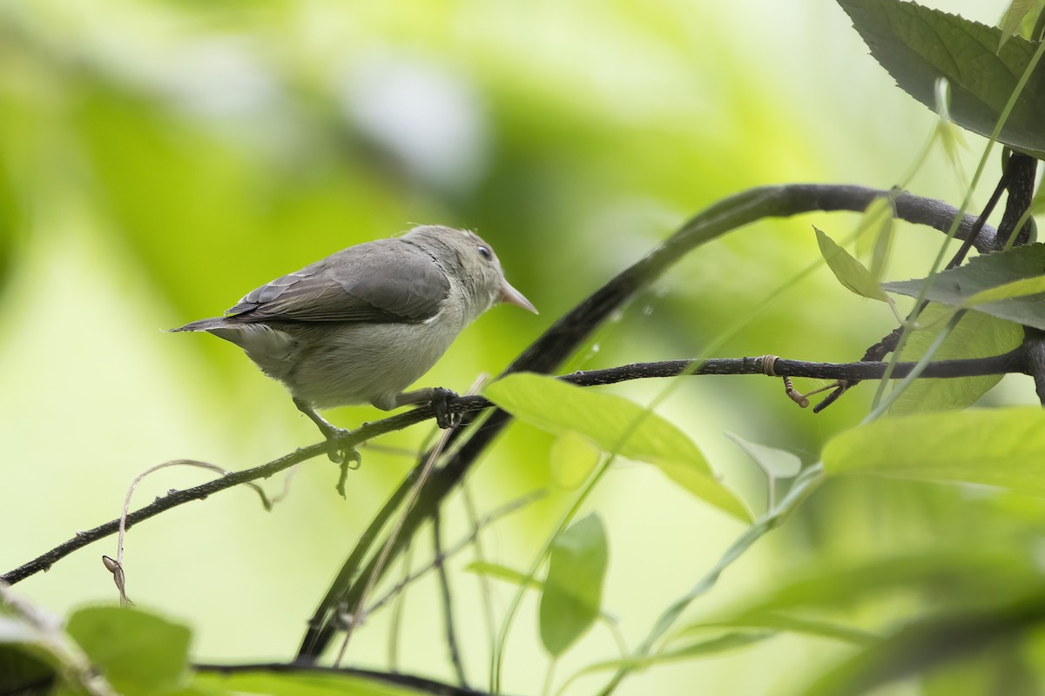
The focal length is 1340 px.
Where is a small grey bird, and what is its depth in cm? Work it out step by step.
Position in the image: (366, 319)
Edge pixels: (171, 329), (503, 276)
Size in pixels = √((503 - 171)² + (329 - 276)²) = 336 px
Physical size ≈ 7.5 cm
Depth = focal length · physical size / size in pixels = 1340 · 7.5 / 336 = 29.9 cm
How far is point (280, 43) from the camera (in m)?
0.32
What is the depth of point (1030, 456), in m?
0.13
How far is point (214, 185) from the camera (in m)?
0.30
